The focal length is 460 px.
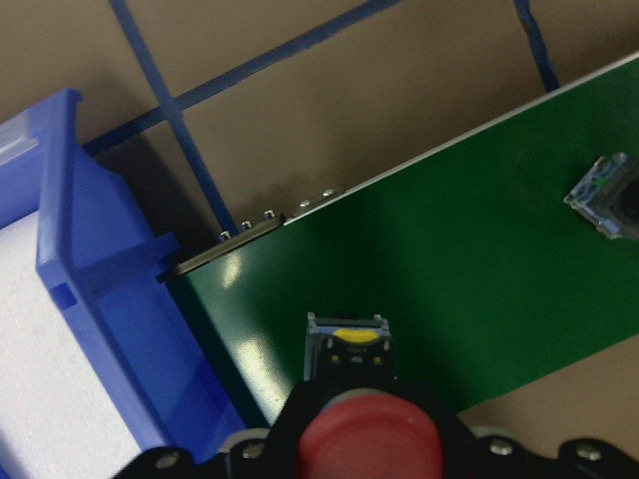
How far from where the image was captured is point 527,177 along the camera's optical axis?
25.3 cm

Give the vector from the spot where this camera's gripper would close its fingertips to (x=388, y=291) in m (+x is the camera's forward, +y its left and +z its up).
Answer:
(0.103, -0.026, 0.029)

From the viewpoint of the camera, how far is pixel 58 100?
267 mm

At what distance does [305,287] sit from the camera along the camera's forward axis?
0.865 ft

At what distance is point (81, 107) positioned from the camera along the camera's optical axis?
32.0 centimetres

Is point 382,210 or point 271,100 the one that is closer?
point 382,210

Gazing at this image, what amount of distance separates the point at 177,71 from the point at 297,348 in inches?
8.02

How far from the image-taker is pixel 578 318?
264 millimetres

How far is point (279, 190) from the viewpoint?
32.9 cm

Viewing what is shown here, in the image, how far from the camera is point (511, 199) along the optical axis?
25.5cm

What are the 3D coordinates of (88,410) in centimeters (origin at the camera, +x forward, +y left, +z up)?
(32.0, 16.2, -11.7)

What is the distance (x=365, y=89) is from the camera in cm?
31.8

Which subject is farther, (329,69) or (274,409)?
(329,69)

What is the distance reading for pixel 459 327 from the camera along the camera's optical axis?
0.873 feet

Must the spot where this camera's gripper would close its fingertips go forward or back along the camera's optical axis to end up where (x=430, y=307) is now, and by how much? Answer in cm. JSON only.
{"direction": "forward", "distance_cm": 10.4}

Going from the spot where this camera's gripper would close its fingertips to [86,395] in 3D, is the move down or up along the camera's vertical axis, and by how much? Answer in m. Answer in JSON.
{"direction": "down", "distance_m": 0.049}

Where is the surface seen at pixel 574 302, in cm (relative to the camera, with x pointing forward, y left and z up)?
(26.3, -14.3, -3.5)

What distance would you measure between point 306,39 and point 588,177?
0.196 m

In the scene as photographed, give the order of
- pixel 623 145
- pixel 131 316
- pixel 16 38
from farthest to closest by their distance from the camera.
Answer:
pixel 16 38 > pixel 623 145 > pixel 131 316

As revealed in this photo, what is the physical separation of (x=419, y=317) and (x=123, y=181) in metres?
0.221

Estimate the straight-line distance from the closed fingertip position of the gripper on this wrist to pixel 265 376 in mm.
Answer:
122

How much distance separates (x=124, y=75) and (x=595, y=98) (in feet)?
0.961

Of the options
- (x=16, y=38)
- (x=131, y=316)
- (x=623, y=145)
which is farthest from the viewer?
(x=16, y=38)

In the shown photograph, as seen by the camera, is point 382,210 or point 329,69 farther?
point 329,69

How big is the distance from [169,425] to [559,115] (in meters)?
0.254

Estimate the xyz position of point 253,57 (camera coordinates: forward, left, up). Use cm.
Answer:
(31.5, 4.7, 12.5)
